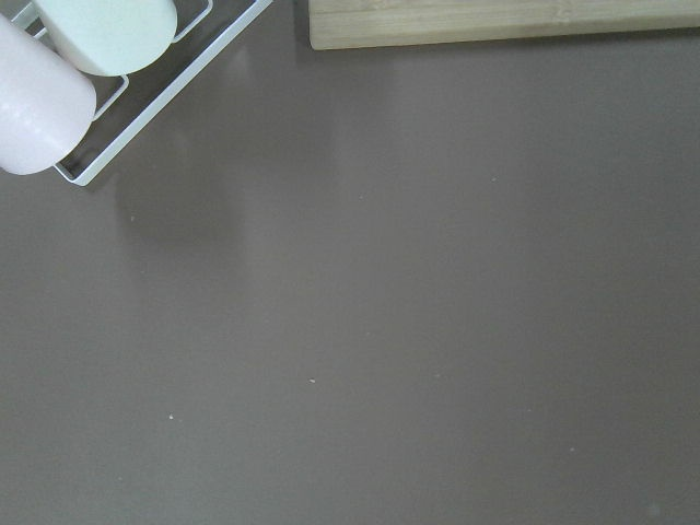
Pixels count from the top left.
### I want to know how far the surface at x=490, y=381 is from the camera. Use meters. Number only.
0.376

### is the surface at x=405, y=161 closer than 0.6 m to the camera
Yes

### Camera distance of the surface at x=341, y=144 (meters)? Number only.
0.389

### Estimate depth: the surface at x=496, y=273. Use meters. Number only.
0.380

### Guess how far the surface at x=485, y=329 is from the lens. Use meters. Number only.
0.378

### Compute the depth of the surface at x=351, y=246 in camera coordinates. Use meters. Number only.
0.385

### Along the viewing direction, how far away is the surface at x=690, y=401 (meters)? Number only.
0.370

